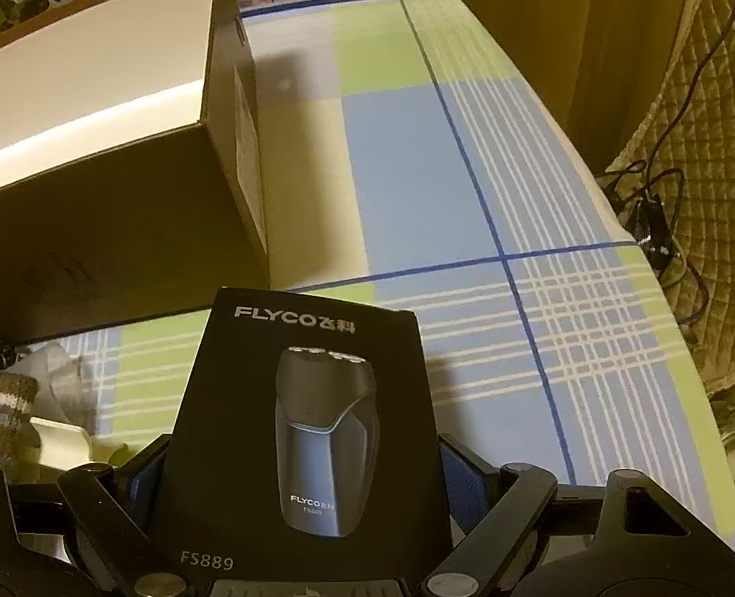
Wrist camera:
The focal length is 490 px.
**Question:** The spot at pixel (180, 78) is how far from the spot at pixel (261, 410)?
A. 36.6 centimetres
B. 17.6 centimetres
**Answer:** A

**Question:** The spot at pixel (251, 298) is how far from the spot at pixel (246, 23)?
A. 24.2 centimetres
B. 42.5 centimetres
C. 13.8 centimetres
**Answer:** B

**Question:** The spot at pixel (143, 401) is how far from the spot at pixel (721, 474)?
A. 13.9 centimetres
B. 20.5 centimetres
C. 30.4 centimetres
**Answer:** C

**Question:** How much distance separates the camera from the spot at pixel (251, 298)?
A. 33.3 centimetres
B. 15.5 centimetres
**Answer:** B

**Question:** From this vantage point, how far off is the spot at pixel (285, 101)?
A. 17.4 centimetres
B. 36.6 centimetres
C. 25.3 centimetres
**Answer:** B

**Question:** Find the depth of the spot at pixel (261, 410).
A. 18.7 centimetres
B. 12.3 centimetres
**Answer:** B

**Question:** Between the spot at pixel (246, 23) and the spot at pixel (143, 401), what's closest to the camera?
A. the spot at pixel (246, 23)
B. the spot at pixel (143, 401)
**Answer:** B

